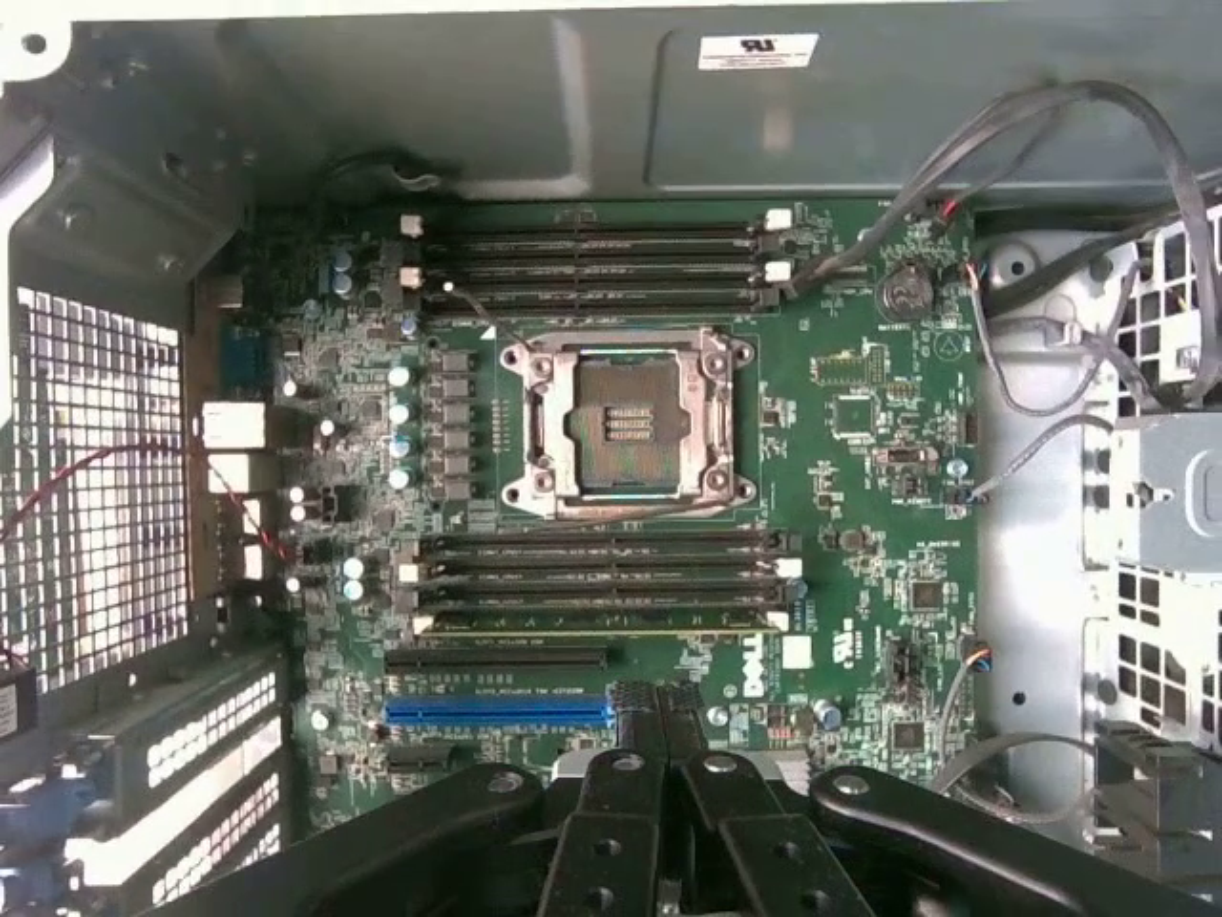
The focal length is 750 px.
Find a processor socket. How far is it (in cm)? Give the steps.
Position in the image: (625, 409)
Endpoints: (525, 425), (733, 423)
Size in the image = sqrt((733 - 525)^2 + (425 - 423)^2) = 208 px
True size ≈ 8.4 cm
Distance from the camera = focal length * true size / size in the image = 750 * 8.4 / 208 = 30.3 cm
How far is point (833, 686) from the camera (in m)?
0.31
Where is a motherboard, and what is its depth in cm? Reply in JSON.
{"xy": [596, 459], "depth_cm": 30.6}
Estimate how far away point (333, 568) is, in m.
0.31
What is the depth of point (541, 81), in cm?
21.9
